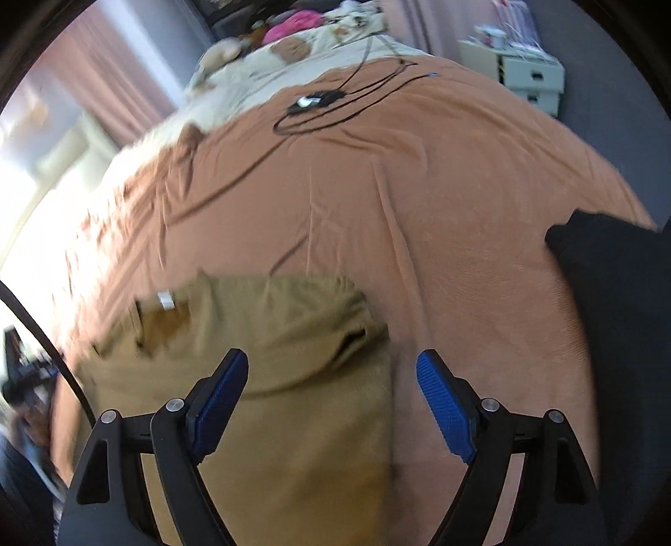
Between the spot at pixel <548, 224> and the spot at pixel <205, 91>, what's the distance (inches)? Round it. Write numbers in words.
Sixty-four inches
How far away does the spot at pixel <531, 387> sit from the point where this was shot (inches)? Round it. Write numbers in words.
Eight inches
From the camera, how far is the spot at pixel <433, 459> (inches)? Round it. Write numbers in words.
Eight inches
The spot at pixel <205, 91> is how far from the camera (inches)? Round it. Write numbers in words.
Forty-three inches
